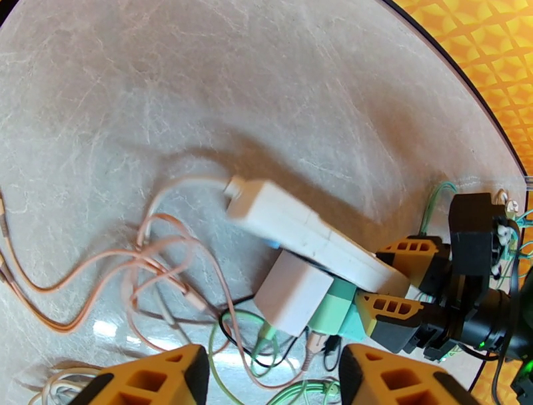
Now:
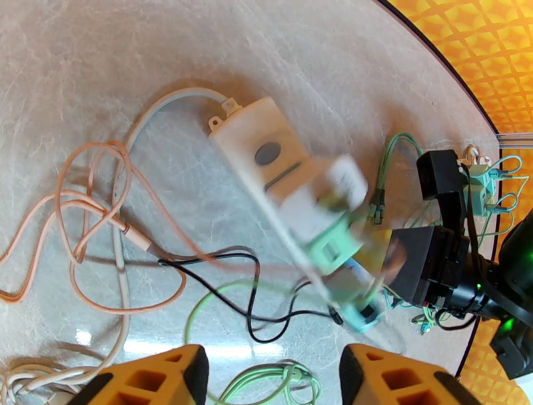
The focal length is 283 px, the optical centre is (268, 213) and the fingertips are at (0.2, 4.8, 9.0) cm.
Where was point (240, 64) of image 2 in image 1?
[320, 110]
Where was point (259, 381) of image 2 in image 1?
[301, 394]
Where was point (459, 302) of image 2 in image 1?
[472, 338]
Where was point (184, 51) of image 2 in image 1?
[271, 91]
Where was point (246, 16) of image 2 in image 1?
[325, 61]
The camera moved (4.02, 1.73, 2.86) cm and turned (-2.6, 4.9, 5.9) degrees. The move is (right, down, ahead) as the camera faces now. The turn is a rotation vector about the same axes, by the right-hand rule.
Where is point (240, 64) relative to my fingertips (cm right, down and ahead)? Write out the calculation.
Match in image 1: (320, 110)
Lens distortion: too large to triangulate
Estimated depth ≈ 21.3 cm
Right of the camera ≈ -2.4 cm
Down from the camera ≈ -12.6 cm
Offset = (right, down, depth) - fingertips = (-2.4, -12.6, 21.3) - (0.2, 4.8, 9.0) = (-2.6, -17.4, 12.3) cm
Between the fingers? no
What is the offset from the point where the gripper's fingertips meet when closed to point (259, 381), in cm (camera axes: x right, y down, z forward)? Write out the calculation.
Match in image 1: (301, 394)
Lens distortion: too large to triangulate
Estimated depth ≈ 24.4 cm
Right of the camera ≈ -1.0 cm
Down from the camera ≈ 16.8 cm
Offset = (right, down, depth) - fingertips = (-1.0, 16.8, 24.4) - (0.2, 4.8, 9.0) = (-1.2, 12.0, 15.4) cm
Between the fingers? no
